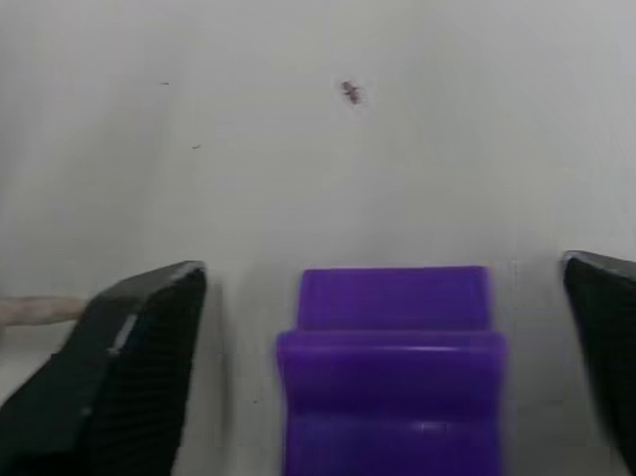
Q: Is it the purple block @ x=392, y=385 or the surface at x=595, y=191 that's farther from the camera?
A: the surface at x=595, y=191
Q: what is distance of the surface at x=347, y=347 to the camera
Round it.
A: ~8 cm
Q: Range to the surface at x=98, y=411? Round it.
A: ~6 cm
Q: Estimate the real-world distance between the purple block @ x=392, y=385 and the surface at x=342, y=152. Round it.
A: ~6 cm
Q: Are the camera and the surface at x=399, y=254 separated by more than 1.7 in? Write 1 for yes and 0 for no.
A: 1
